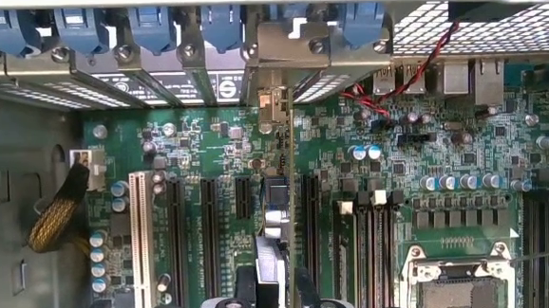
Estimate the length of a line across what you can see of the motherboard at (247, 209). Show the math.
True size: about 28.0 cm
Opposite edges: (87, 209), (537, 209)
Apparent size = 537 - 87 = 450 px
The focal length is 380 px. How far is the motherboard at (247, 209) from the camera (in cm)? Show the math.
Depth = focal length * true size / apparent size = 380 * 28.0 / 450 = 23.6 cm
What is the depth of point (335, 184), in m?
0.232
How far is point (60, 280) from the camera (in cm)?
20.5
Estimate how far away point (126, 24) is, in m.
0.115
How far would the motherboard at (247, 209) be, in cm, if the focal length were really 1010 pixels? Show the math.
Depth = focal length * true size / apparent size = 1010 * 28.0 / 450 = 62.8 cm
